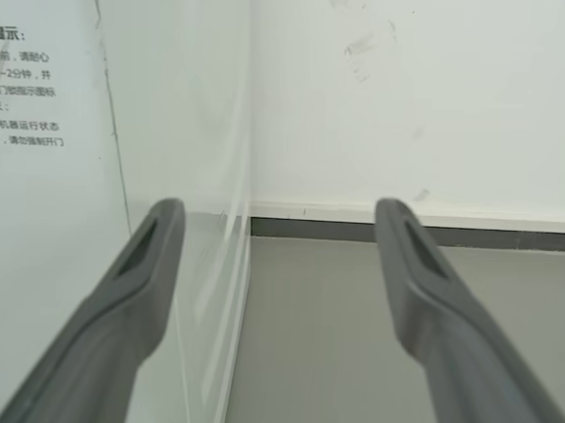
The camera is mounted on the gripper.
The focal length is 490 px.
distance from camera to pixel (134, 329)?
Approximately 0.081 m.

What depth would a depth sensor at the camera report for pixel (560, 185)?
About 0.859 m.

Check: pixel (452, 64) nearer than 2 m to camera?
yes

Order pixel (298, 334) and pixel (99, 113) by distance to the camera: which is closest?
Pixel (99, 113) is nearer the lens.

